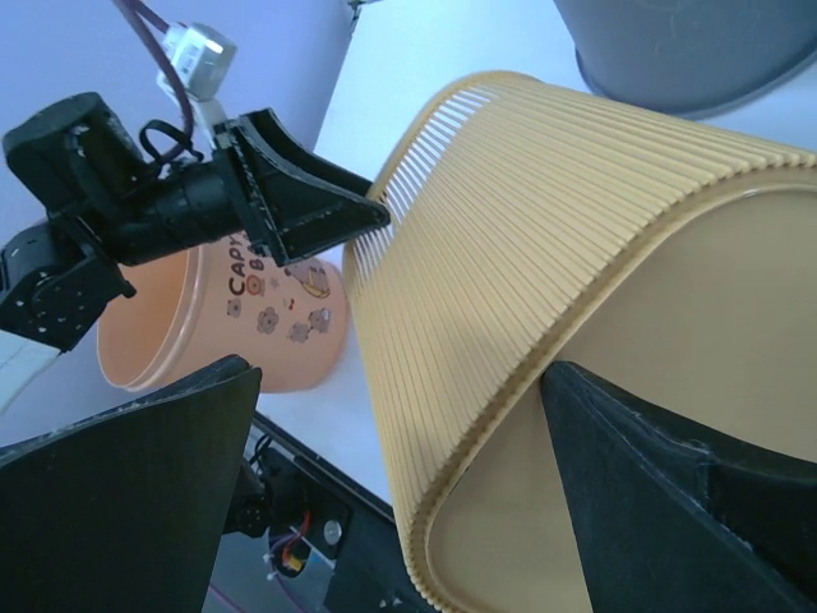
> Along the line the hand is pointing, how far ahead of the fingertips does the grey bin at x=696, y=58 lie, in inches?
about 12.9 inches
> How far to the side of the end effector does the grey bin lie, in inches?
right: 9.3 inches
